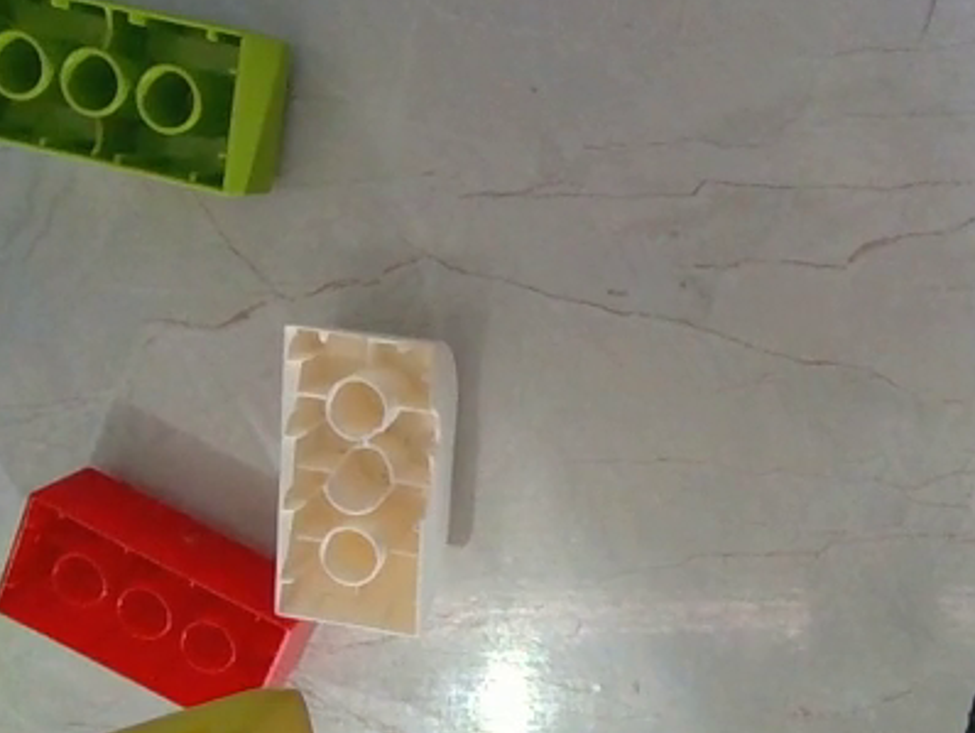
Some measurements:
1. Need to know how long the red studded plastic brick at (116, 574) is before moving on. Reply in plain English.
I'd guess 66 mm.
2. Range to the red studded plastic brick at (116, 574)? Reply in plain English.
The depth is 211 mm.
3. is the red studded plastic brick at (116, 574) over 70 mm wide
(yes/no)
no
